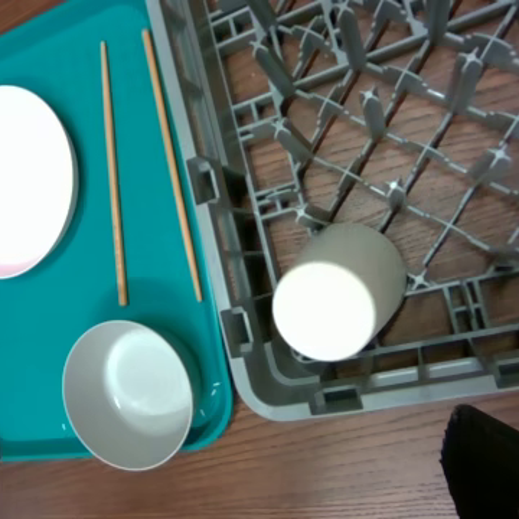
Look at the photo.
> my fingertips and the teal tray @ (22, 317), less than 7 in apart? Reply YES or NO.
NO
> Would the gripper still be short of the cup @ (339, 294) after advancing 8 in in the direction it points? Reply YES or NO.
NO
> left or right of the gripper, the cup @ (339, 294)?
Right
